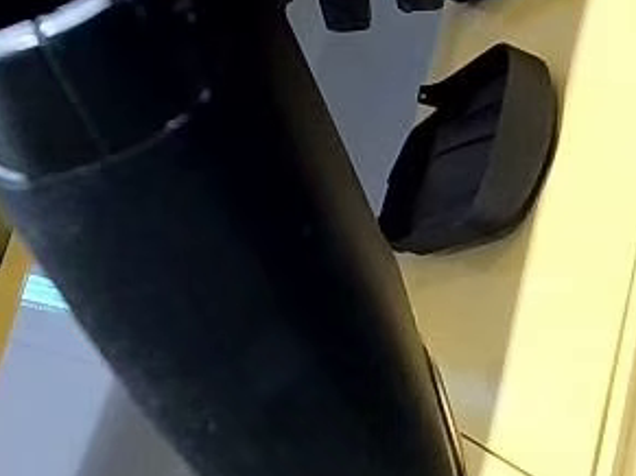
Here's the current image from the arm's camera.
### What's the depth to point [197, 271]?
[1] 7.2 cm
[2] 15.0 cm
1

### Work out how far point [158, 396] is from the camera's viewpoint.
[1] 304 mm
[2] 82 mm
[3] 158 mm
2

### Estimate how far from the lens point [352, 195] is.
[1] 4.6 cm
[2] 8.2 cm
2

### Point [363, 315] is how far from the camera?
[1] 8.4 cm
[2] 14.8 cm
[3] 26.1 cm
1

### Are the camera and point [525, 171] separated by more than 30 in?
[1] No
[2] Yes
1

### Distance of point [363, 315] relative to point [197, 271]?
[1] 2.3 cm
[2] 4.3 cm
1

